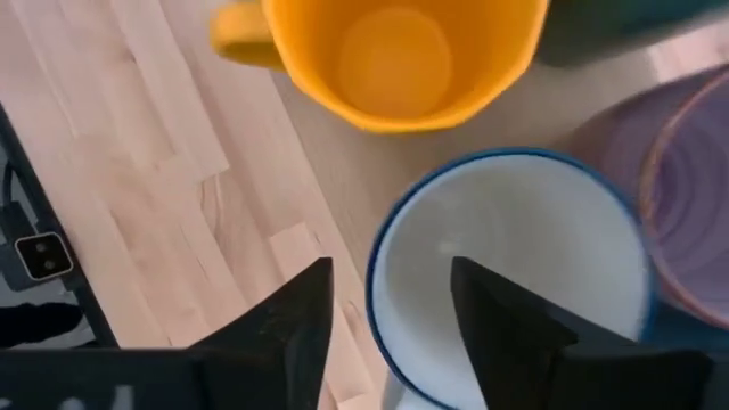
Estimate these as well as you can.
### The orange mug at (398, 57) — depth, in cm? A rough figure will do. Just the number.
19

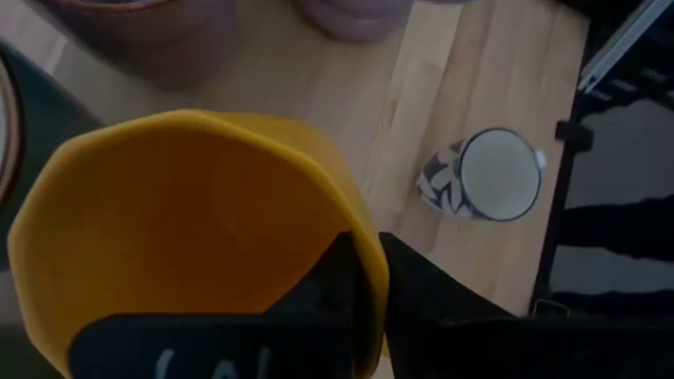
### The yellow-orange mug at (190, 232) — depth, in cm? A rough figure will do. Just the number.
14

